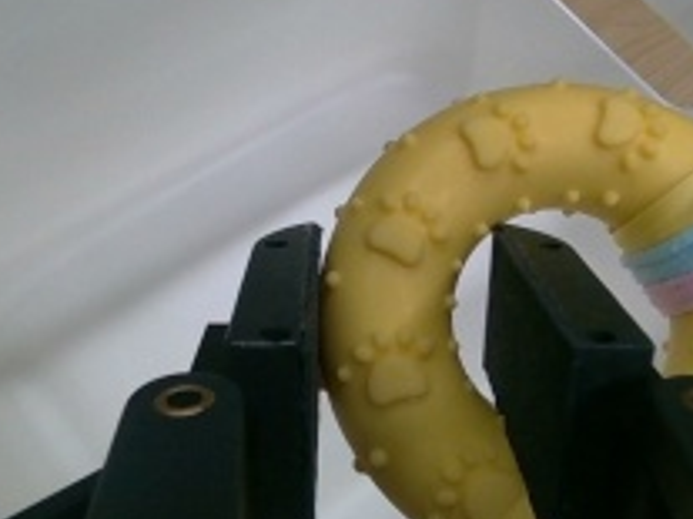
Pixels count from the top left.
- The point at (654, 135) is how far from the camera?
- 8.7 cm
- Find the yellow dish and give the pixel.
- not found
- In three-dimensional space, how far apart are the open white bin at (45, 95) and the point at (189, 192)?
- 8.8 cm
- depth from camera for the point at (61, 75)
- 22.7 cm
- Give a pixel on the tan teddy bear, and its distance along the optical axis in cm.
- not in view
